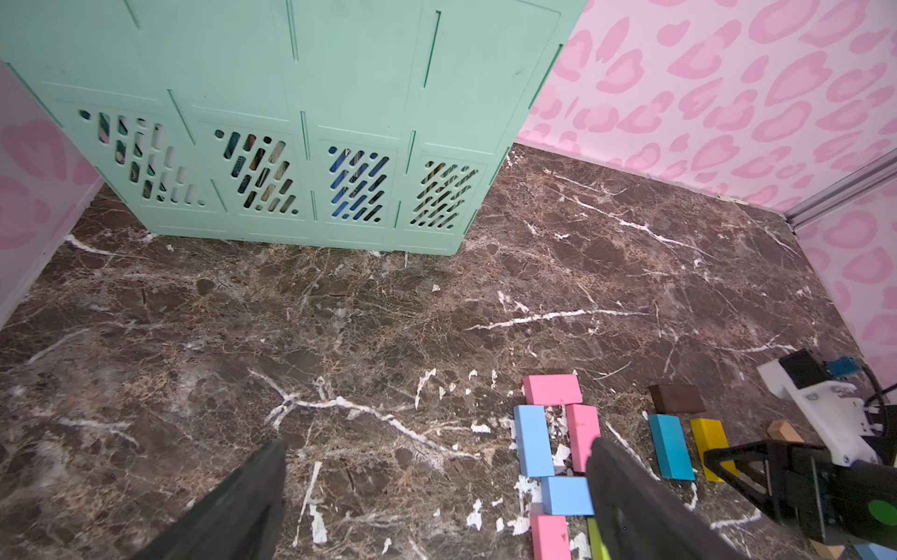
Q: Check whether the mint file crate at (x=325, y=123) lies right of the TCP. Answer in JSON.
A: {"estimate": false}
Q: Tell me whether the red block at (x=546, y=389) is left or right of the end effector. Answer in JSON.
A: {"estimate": "right"}
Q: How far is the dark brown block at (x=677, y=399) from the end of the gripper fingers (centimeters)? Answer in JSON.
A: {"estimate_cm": 41.7}
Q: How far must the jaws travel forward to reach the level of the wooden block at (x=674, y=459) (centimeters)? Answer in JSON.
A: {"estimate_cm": 15.7}
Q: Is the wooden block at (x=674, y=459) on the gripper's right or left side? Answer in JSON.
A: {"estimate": "right"}
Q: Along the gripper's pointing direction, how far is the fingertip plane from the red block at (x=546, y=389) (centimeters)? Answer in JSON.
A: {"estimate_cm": 18.8}
